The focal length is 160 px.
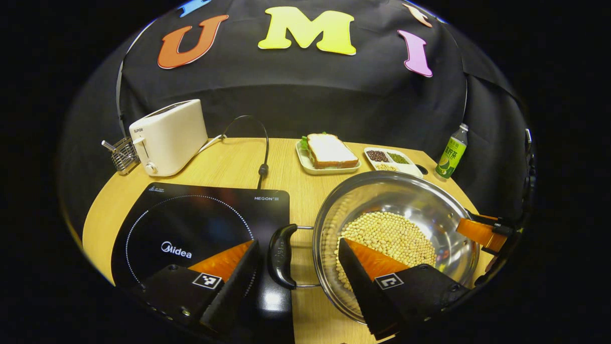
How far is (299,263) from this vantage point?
16.1 centimetres

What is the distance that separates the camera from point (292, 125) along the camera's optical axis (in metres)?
0.54

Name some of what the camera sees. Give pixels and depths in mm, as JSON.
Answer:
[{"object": "pot", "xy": [410, 203], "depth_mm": 220}]

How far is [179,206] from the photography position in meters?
0.16

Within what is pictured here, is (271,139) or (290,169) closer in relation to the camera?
(290,169)

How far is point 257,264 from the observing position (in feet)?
0.39

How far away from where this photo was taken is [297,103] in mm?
496

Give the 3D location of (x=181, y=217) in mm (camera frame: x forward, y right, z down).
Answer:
(146, -153, 62)

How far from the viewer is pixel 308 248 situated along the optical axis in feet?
0.59

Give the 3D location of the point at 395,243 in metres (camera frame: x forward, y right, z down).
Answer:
(0.175, 0.125, 0.110)

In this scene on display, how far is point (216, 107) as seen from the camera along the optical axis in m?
0.46

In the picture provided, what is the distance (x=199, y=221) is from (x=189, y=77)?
576 mm

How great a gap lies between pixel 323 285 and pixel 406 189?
0.21 meters

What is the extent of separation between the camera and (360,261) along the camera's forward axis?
9.9 centimetres

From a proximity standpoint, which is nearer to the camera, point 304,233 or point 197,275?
point 197,275

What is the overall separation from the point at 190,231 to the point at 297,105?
50.4cm

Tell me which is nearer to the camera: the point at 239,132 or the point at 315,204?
the point at 315,204

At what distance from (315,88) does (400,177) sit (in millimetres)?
430
